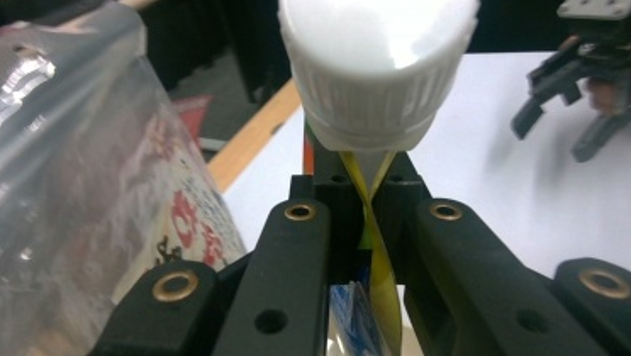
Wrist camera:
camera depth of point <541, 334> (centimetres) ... 4.8
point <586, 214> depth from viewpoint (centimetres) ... 34.0
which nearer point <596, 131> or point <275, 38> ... point <596, 131>
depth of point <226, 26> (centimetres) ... 146.1
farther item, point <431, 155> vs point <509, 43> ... point <509, 43>
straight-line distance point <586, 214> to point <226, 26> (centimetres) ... 142.7
